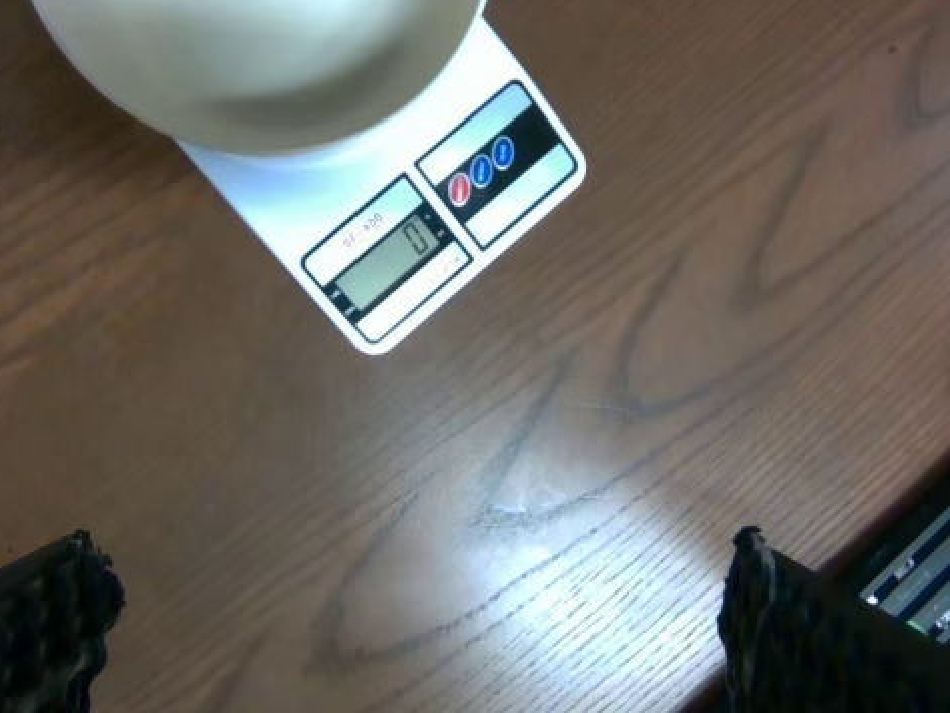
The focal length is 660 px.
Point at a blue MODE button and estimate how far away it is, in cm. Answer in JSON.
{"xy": [503, 149], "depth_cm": 32.4}
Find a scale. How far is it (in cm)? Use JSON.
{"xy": [386, 211], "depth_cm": 31.7}
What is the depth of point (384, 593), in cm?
34.5
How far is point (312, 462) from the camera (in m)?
0.338
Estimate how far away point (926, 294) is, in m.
0.374
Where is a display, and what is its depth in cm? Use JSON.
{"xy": [408, 244], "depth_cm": 32.1}
